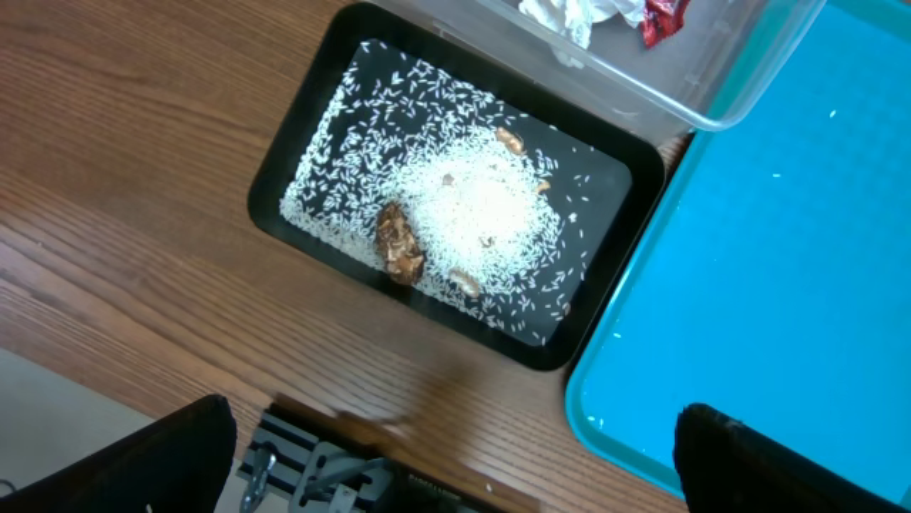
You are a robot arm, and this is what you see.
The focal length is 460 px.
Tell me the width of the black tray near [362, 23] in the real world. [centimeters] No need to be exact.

20

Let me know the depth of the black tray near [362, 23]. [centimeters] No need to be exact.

35

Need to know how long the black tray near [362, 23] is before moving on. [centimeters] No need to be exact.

29

